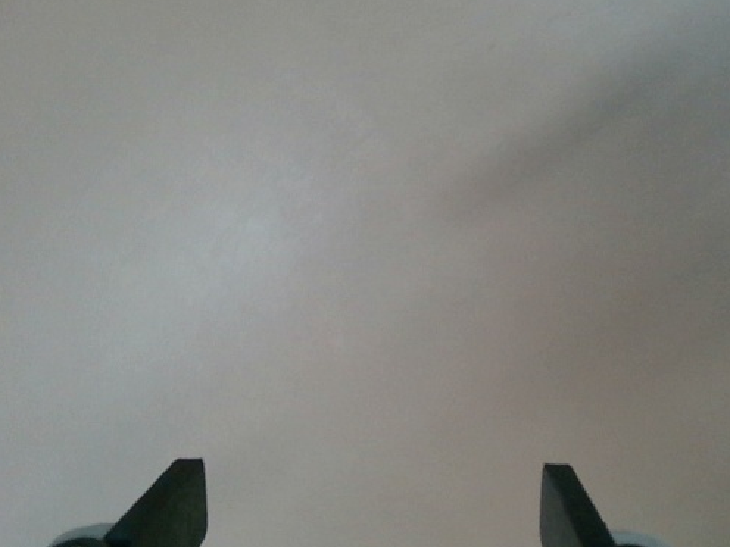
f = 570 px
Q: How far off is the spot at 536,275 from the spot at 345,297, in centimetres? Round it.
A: It comes to 17 cm.
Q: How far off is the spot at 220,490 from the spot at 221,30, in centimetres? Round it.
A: It comes to 42 cm.
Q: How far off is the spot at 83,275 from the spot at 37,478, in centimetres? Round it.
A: It comes to 22 cm.
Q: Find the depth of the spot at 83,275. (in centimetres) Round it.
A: Approximately 53 cm.
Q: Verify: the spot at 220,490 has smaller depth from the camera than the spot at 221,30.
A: Nope.
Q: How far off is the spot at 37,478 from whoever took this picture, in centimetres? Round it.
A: Depth: 58 cm.
